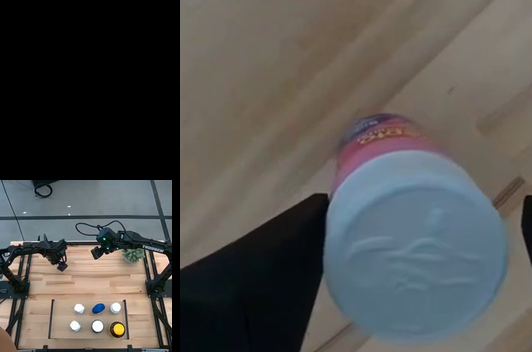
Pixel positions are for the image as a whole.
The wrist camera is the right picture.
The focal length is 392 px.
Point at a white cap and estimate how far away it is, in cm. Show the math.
Location: (415, 250)
Endpoints: (325, 246), (505, 246)
Apparent size = 505 − 325 = 180 px
Real size ≈ 3.5 cm
Depth = focal length × real size ÷ apparent size = 392 × 3.5 ÷ 180 = 7.6 cm
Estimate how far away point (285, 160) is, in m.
0.150
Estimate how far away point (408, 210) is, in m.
0.073
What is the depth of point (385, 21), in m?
0.141
